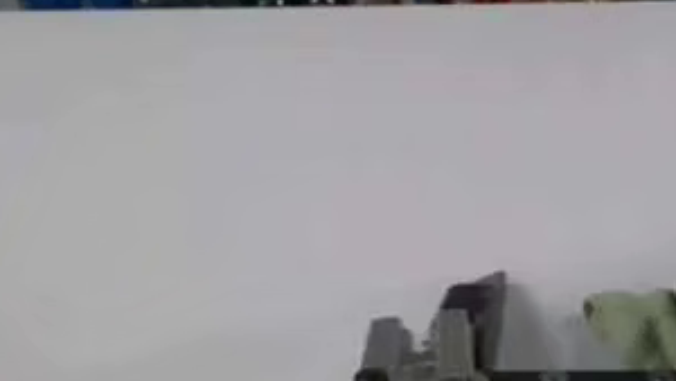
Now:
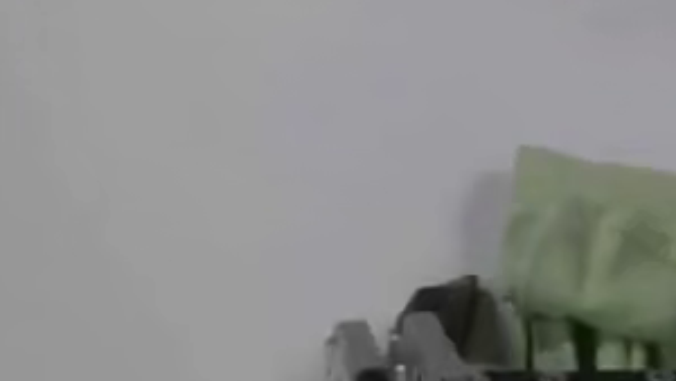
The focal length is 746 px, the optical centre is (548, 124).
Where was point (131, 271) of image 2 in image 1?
out of view
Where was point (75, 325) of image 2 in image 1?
out of view
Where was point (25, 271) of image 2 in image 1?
out of view
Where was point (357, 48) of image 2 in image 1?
out of view
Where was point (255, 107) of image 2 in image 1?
out of view
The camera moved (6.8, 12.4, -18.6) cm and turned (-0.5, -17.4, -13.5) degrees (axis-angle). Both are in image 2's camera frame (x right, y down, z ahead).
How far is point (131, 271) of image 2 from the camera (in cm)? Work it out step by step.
Same point in image 1: out of view, so can't triangulate
Estimated depth ≈ 24.7 cm
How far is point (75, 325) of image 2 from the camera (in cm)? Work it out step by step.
Same point in image 1: out of view, so can't triangulate
Estimated depth ≈ 22.8 cm
